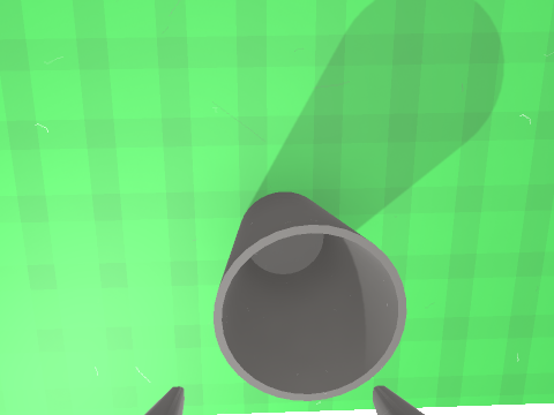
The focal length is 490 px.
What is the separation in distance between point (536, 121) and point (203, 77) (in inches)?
6.82

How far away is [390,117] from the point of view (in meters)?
0.255

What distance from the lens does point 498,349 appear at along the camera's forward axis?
0.296 metres

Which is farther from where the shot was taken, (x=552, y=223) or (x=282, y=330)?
(x=552, y=223)

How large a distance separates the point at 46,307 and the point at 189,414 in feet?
0.346

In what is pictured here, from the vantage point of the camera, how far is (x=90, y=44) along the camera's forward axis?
0.761 ft

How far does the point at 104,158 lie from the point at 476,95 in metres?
0.193

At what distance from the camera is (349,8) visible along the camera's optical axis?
239 millimetres

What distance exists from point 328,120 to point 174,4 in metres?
0.094

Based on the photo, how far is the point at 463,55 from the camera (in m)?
0.250

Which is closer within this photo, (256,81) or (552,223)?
(256,81)

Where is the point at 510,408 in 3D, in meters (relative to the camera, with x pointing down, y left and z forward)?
(0.123, -0.143, 0.309)

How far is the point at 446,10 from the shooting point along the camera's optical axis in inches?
9.59

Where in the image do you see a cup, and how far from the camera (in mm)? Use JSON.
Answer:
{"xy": [306, 302], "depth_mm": 239}

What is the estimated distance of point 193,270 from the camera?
0.267 m

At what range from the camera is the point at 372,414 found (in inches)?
11.87

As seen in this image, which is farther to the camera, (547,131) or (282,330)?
(547,131)

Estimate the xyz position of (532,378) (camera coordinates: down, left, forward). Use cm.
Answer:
(10.3, -15.3, 30.4)
